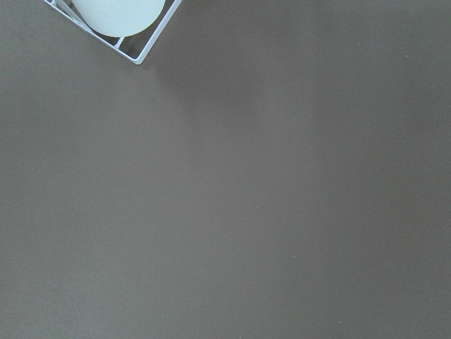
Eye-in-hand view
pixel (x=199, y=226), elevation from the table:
0.00 m
